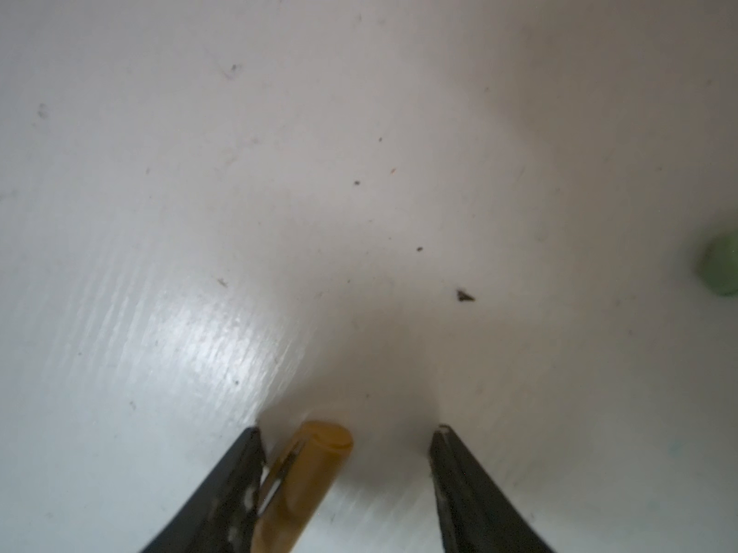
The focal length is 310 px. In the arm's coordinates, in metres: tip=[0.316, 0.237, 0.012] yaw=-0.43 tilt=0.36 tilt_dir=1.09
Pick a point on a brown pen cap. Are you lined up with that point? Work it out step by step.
Brown pen cap: at (304, 479)
Where the gripper would land: (344, 447)
Offset right in the image ~ -0.012 m
Offset up in the image ~ -0.005 m
Image right, in the arm's axes = (cos(yaw), sin(yaw)) = (cos(-0.43), sin(-0.43)) = (0.909, -0.417)
Image up, in the arm's axes = (-sin(yaw), cos(yaw)) = (0.417, 0.909)
Move = offset right * image right + offset up * image up = -0.012 * (0.909, -0.417) + (-0.005) * (0.417, 0.909) = (-0.013, 0.000) m
New position = tip + move = (0.316, 0.237) + (-0.013, 0.000) = (0.303, 0.237) m
Distance to move = sqrt((-0.013)**2 + 0.000**2) = 0.013 m
Lined up (within 0.02 m)? 0.013 < 0.02, so yes
